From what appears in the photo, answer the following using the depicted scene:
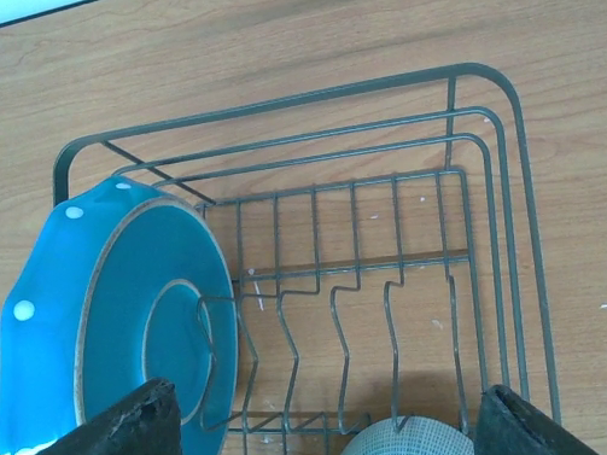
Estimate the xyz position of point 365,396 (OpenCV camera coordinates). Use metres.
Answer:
(0.043, 0.118, 0.324)

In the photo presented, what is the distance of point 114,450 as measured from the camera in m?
0.070

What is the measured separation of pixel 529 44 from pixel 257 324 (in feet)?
0.903

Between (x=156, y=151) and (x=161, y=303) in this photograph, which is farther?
(x=156, y=151)

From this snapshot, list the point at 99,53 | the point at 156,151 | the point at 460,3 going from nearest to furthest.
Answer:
the point at 460,3, the point at 156,151, the point at 99,53

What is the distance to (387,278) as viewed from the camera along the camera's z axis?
0.328 metres

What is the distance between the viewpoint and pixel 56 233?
0.679ft

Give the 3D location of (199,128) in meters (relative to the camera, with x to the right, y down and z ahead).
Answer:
(-0.085, -0.081, 0.392)

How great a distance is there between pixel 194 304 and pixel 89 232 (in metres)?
0.096

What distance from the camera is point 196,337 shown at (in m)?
0.289

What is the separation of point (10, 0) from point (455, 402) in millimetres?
527

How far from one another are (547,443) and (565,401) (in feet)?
0.862

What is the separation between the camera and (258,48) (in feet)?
1.255

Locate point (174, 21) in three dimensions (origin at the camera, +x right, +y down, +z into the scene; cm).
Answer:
(-11.1, -17.7, 41.3)

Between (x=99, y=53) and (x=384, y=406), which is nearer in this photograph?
(x=384, y=406)

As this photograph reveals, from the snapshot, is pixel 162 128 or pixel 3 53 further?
pixel 3 53

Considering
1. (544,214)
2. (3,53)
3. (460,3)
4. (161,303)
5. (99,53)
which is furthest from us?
(3,53)

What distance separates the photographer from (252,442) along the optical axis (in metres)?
0.347

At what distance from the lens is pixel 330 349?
13.22 inches

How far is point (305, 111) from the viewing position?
0.363 m

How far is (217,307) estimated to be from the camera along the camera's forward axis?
1.050ft

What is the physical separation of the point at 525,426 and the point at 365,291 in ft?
0.855

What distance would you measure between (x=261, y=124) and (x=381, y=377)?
210mm
